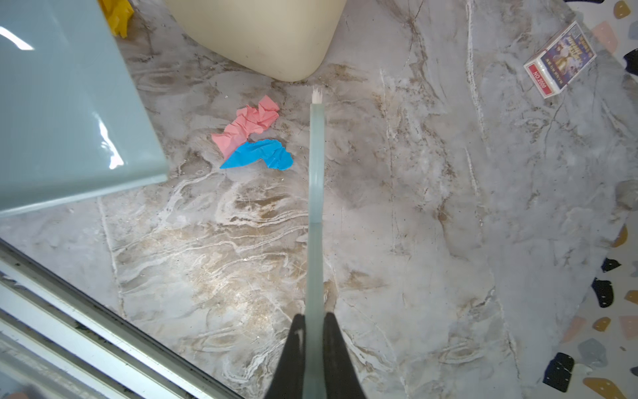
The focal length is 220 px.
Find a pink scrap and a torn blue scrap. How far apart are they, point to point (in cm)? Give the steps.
Pink scrap: at (253, 121), depth ~ 27.3 cm
Torn blue scrap: at (266, 150), depth ~ 26.7 cm
Offset across the image ~ 3.9 cm
Depth offset = 27.3 - 26.7 = 0.6 cm
Total distance = sqrt(offset across the image**2 + depth offset**2) = sqrt(3.9**2 + 0.6**2) = 3.9 cm
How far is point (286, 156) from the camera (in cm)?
27.6
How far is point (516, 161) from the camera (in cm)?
33.3
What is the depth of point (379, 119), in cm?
30.2
